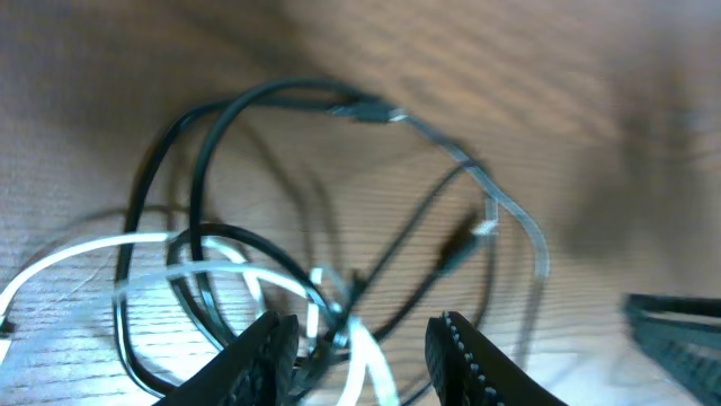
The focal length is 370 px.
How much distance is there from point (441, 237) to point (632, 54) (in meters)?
0.24

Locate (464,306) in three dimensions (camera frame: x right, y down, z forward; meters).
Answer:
(0.068, 0.069, 0.244)

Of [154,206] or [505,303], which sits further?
[505,303]

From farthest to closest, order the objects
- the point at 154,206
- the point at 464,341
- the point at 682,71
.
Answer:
the point at 682,71 > the point at 154,206 > the point at 464,341

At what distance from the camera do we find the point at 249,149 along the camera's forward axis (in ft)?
0.55

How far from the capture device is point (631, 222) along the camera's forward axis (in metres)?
0.34

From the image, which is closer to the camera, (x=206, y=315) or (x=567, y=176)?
(x=206, y=315)

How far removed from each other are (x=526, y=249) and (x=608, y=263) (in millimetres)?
116

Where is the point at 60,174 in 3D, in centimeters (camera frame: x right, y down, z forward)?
(-11.4, -1.1, 13.6)

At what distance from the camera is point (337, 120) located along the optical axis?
0.612 feet

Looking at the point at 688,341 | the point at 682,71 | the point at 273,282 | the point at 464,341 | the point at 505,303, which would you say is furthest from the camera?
the point at 682,71

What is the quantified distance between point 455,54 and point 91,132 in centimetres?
18.8

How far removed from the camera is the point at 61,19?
0.13 m

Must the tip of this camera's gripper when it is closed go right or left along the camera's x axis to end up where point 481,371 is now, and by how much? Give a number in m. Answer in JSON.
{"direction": "right", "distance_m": 0.022}

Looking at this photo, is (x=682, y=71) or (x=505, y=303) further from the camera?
(x=682, y=71)

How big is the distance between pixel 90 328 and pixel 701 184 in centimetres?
54.7

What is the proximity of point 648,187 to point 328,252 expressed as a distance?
0.33 metres

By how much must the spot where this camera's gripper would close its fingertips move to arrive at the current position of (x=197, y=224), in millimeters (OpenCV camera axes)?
(-71, -24, 64)

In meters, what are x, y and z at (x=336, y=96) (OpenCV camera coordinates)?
(-0.014, -0.054, 0.185)

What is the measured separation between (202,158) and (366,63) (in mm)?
95

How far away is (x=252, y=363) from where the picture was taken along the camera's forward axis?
0.07 metres

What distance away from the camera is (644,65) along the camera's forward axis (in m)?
0.32

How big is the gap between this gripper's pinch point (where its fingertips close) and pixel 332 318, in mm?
107

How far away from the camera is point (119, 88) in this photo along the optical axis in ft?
0.47

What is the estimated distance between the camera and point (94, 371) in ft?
0.48

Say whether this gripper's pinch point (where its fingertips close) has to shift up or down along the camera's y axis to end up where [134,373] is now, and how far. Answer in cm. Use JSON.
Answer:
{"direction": "down", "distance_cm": 3.9}

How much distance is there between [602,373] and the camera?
34.1 centimetres
